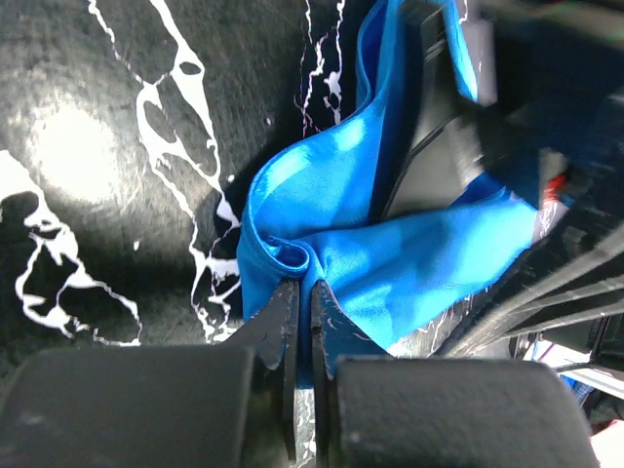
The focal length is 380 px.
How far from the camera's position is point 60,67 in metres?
0.095

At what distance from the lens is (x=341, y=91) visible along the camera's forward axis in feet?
0.547

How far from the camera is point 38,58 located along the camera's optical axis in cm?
9.2

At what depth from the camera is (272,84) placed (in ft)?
0.461

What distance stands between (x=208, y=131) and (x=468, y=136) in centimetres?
10.2

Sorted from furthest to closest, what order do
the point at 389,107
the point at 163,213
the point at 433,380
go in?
1. the point at 389,107
2. the point at 163,213
3. the point at 433,380

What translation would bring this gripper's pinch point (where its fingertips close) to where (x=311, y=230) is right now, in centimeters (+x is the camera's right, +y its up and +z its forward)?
(0.1, 2.2, 0.8)

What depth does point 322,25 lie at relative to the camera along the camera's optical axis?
5.93 inches

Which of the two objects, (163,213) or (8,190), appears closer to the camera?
(8,190)

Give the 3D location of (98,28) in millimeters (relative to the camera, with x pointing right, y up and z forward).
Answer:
(-56, 55, 99)

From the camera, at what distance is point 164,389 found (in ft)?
0.106

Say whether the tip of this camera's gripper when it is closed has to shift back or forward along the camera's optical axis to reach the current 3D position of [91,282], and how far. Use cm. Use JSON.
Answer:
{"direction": "back", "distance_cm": 3.8}

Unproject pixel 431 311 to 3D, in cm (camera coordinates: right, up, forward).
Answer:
(5.6, -3.5, 18.1)

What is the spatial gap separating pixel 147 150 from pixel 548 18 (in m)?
0.123

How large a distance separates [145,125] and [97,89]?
15 millimetres

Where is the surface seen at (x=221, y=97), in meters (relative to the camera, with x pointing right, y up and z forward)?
(-0.031, 0.047, 0.127)

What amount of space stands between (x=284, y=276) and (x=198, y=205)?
3.8 cm

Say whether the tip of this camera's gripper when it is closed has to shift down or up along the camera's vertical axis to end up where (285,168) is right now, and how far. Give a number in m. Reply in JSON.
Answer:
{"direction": "up", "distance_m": 0.045}

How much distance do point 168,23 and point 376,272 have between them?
118mm

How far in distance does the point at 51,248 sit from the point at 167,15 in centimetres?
7.4

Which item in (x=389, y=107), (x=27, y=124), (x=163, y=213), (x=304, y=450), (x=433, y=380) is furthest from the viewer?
(x=304, y=450)

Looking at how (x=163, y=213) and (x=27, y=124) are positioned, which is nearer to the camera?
(x=27, y=124)

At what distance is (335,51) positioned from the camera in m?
0.159

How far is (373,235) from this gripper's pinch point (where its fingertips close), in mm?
38

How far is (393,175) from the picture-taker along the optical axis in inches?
6.37

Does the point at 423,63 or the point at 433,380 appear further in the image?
the point at 423,63

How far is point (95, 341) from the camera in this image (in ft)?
0.379
